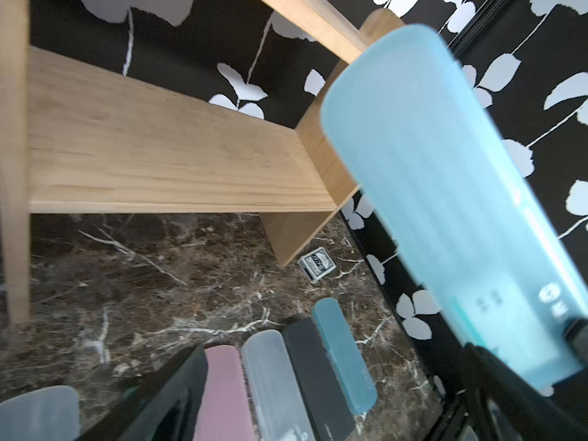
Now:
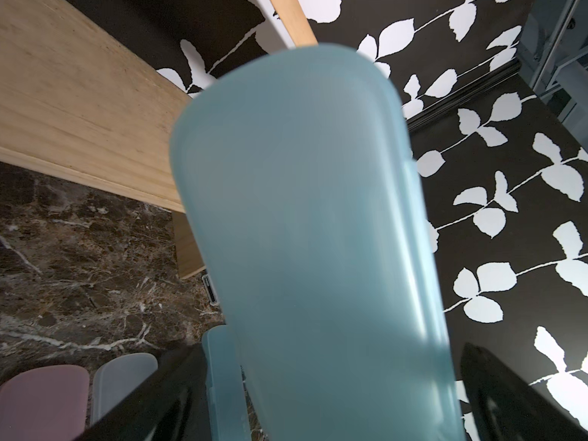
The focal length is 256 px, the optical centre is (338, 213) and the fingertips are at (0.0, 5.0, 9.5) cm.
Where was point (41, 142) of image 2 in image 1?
[147, 190]
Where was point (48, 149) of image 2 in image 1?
[152, 194]
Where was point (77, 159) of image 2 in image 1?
[173, 195]
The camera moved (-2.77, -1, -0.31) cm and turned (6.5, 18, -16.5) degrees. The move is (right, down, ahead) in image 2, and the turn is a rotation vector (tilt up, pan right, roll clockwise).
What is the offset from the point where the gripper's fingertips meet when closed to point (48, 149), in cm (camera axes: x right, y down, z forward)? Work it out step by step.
Match in image 1: (152, 194)
Lens distortion: small
Without the rotation = (152, 194) rotated by (-6.5, -18, 16.5) degrees = (8, 137)
Shift in x = 8 - 48 = -40 px
Pixels from centre = 8 - 338 = -330 px
Depth = (focal length * move right - pixels from centre * move ahead) / shift = (256 * (-2.77) - (-330) * (-0.31)) / (-40) = (-709.12 - 102.3) / (-40) = -811.42 / (-40) = 20.3 cm
Right of the camera: about -23.1 cm
Down from the camera: about -4.8 cm
Offset = (right, down, depth) - fingertips = (-23.1, -4.8, 20.3) - (0.0, 5.0, 9.5) = (-23.1, -9.8, 10.8) cm
Between the fingers? no
